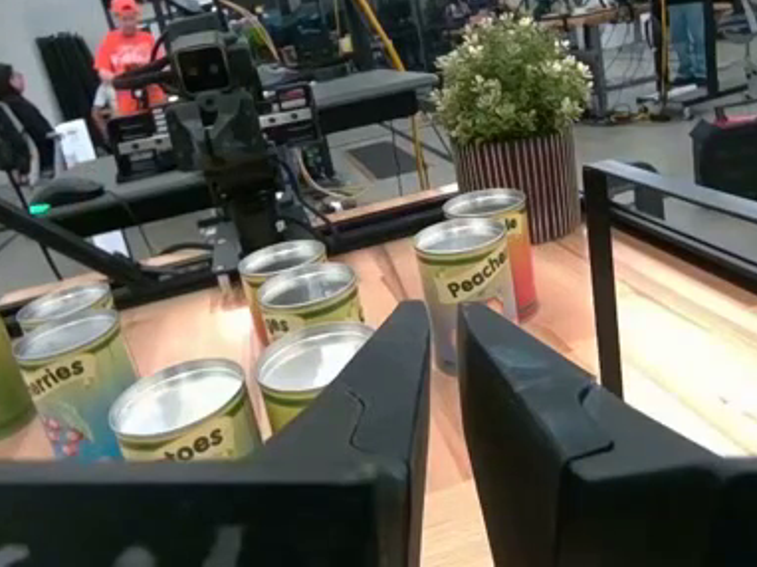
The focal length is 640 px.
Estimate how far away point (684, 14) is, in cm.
397.5
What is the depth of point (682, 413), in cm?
38.3
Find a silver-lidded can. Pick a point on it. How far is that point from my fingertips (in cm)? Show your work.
Where the fingertips would meet: pixel (451, 325), depth ≈ 10.9 cm
Silver-lidded can: pixel (183, 419), depth ≈ 30.8 cm
Ahead = object depth − fingertip depth = 30.8 − 10.9 = 19.9 cm
Right of the fingertips ≈ -10.9 cm
Down from the fingertips ≈ 7.9 cm
Total distance = √(ahead² + right² + down²) = √(19.9² + (-10.9)² + 7.9²) = 24.0 cm
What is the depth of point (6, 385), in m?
0.505
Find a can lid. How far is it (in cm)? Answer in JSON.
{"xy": [72, 332], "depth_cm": 41.9}
